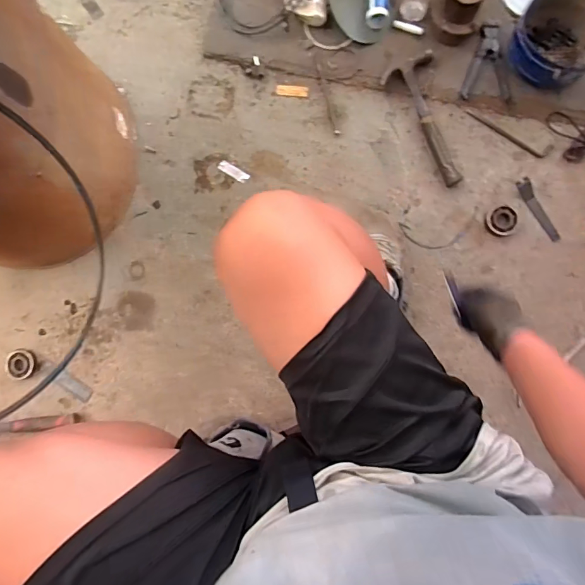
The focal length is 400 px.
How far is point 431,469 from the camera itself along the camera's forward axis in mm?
410

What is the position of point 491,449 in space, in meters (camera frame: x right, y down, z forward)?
(0.209, 0.164, 0.422)

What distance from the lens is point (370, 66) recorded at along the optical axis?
1037 millimetres

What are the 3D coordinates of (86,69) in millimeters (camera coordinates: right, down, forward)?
(-455, -492, 892)

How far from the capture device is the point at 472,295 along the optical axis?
0.707 metres

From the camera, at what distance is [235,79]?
3.485 ft

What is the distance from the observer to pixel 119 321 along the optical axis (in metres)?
1.021

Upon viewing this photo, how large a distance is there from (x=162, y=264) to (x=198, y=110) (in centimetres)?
41.9

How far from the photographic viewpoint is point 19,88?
66.3 cm

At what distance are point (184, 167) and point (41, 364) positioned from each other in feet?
2.048

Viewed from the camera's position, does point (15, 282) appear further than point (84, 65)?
Yes

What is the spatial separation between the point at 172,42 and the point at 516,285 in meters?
1.112

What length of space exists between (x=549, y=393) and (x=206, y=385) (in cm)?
72.4

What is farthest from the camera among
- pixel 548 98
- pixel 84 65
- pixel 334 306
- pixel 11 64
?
pixel 548 98

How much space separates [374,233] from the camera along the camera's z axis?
0.910 meters

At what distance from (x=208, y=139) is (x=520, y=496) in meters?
0.994

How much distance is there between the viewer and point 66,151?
788mm

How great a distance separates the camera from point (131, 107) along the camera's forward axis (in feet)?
3.533

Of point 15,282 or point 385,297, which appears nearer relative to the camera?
point 385,297

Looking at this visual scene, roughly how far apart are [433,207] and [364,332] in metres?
0.697

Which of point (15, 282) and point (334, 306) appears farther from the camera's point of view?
point (15, 282)

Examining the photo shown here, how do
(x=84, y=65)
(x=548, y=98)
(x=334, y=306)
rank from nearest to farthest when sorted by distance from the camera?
(x=334, y=306), (x=84, y=65), (x=548, y=98)

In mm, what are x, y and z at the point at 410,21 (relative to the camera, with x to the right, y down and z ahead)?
(310, -709, 1054)
